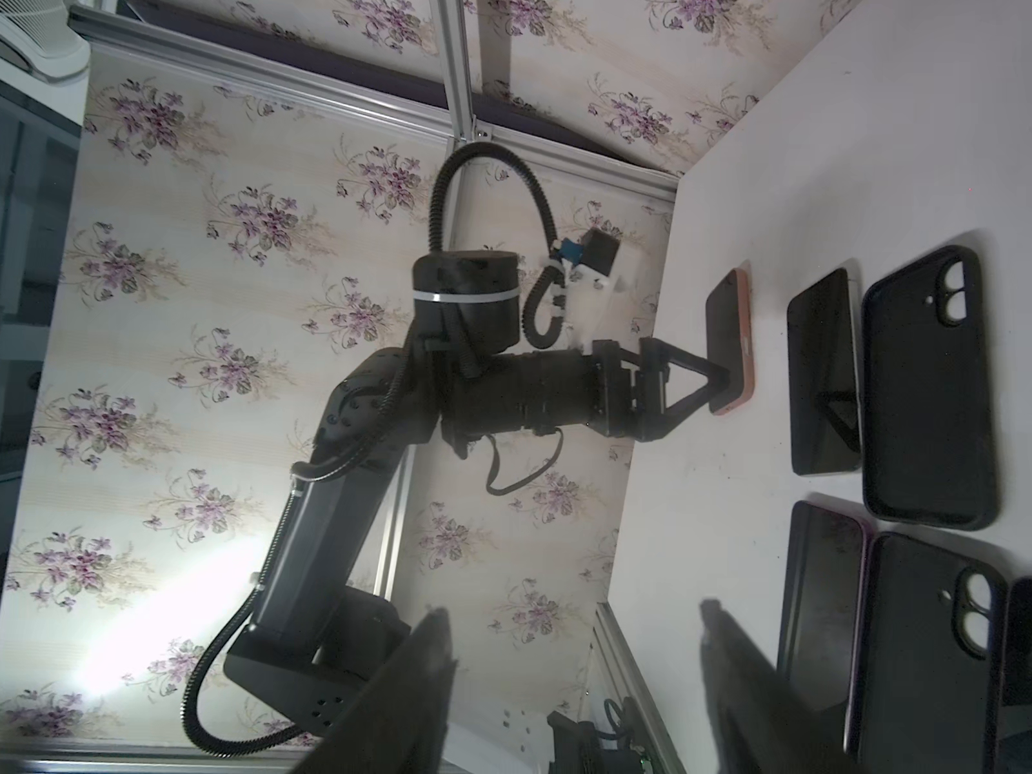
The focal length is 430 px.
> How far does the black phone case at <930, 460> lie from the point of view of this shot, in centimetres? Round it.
The black phone case at <930, 460> sits 25 cm from the camera.
